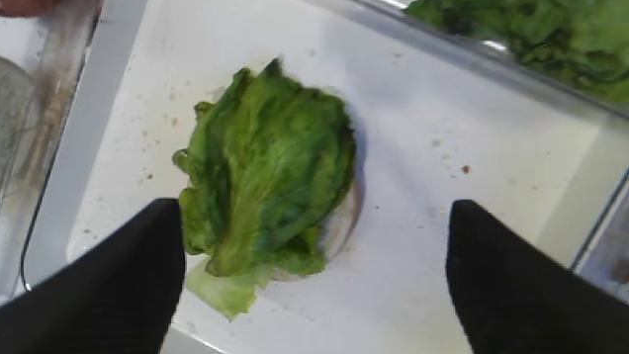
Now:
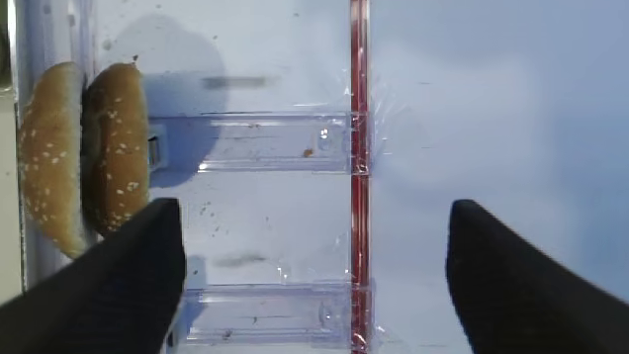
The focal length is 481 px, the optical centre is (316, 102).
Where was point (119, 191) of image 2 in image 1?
out of view
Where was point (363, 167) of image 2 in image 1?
out of view
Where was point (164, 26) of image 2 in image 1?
out of view
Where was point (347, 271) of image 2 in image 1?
out of view
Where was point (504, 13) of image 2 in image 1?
out of view
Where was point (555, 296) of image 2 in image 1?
on the gripper
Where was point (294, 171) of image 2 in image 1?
out of view
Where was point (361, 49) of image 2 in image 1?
out of view
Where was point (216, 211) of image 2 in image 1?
out of view
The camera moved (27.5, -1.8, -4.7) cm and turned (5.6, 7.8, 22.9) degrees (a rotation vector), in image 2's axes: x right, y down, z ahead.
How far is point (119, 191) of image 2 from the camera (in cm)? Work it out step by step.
In image 1: out of view, so can't triangulate
Depth by eye ~ 21.2 cm
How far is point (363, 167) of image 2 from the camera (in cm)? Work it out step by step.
In image 1: out of view, so can't triangulate
Depth by eye ~ 29.6 cm
